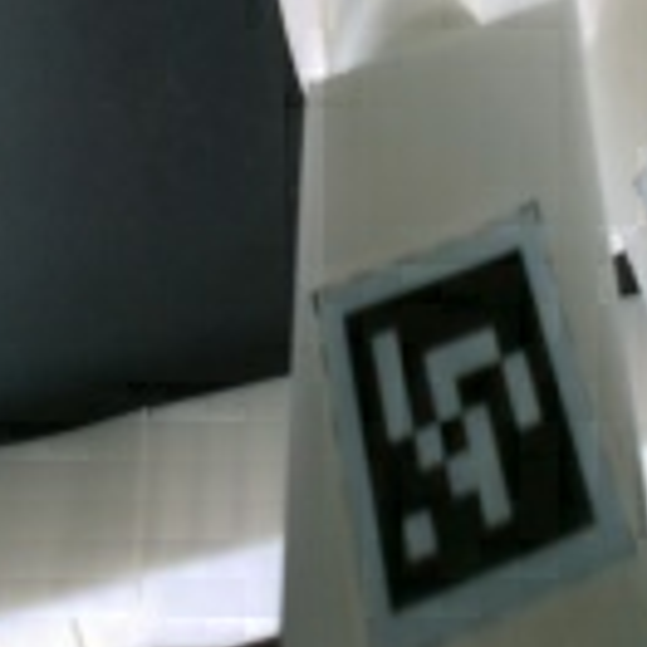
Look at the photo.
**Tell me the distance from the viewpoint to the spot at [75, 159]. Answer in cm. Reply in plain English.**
The spot at [75, 159] sits 17.5 centimeters from the camera.

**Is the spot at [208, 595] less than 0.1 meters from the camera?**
No

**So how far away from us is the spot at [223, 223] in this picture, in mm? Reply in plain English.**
The range from the camera to the spot at [223, 223] is 184 millimeters.

